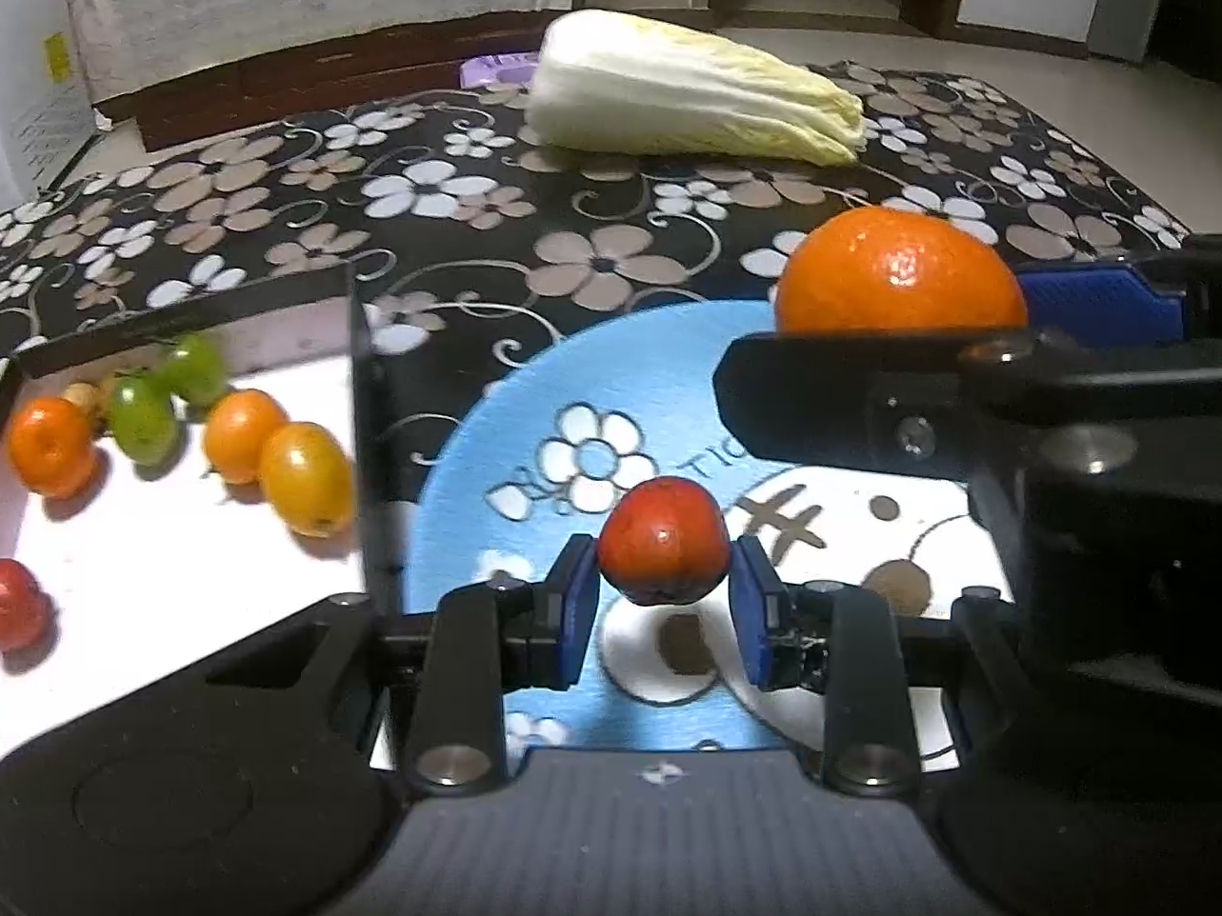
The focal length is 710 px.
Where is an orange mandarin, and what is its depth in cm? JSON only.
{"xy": [900, 275], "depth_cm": 9.3}
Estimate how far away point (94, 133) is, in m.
1.52
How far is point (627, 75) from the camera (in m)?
0.36
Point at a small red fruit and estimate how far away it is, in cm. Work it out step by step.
Pixel: (664, 553)
Edges: (598, 540), (729, 540)
Size in pixels = 729 − 598 = 131 px
True size ≈ 2.8 cm
Distance = focal length × true size / size in pixels = 710 × 2.8 / 131 = 15.2 cm
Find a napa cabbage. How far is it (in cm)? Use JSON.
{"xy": [697, 89], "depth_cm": 37.3}
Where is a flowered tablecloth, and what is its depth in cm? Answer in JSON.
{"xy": [478, 209], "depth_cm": 36.4}
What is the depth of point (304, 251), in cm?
33.4
